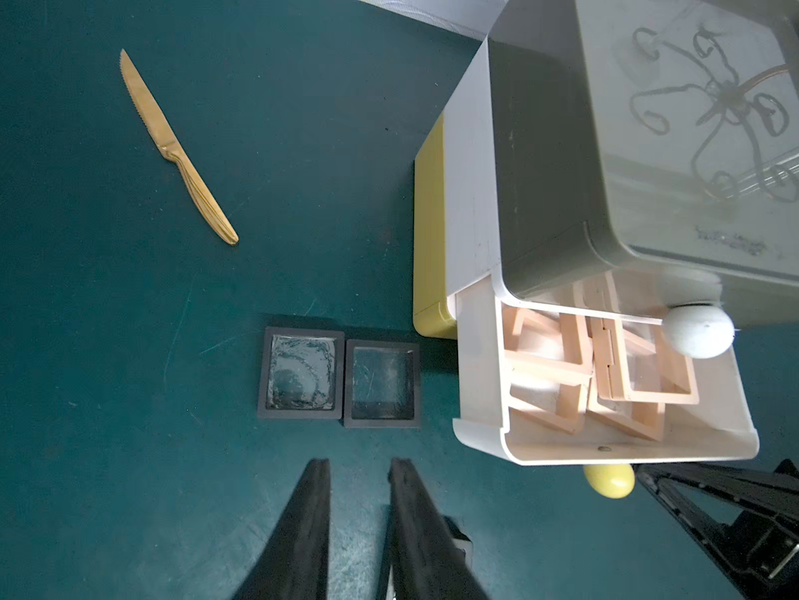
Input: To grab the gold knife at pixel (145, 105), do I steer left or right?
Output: left
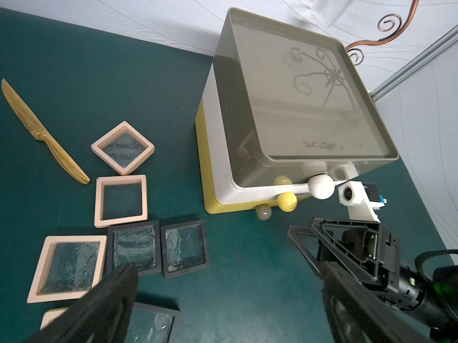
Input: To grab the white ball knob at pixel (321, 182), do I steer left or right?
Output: right
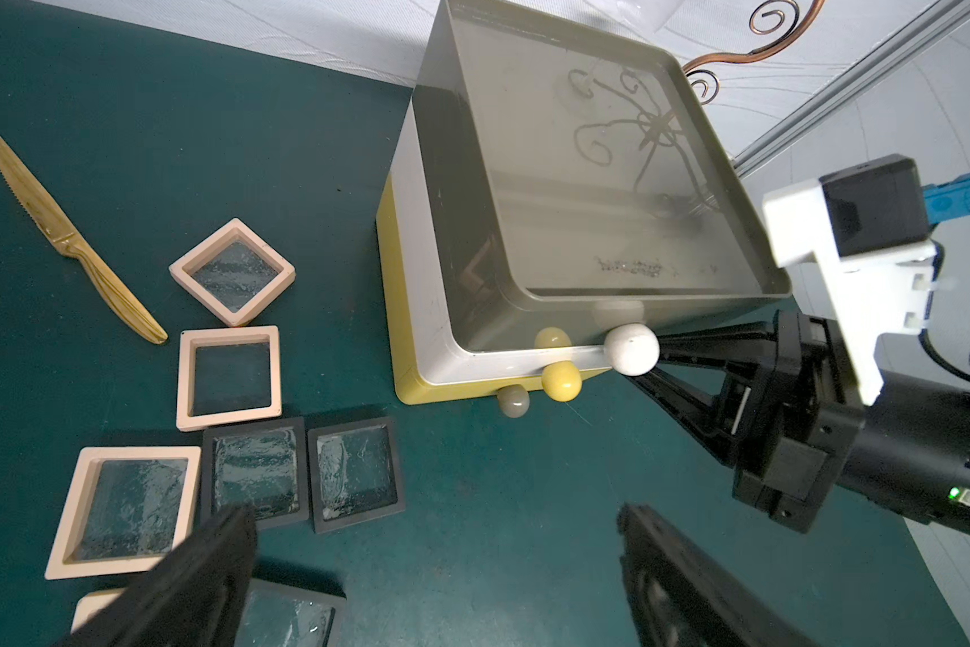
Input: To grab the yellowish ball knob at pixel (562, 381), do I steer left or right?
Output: right
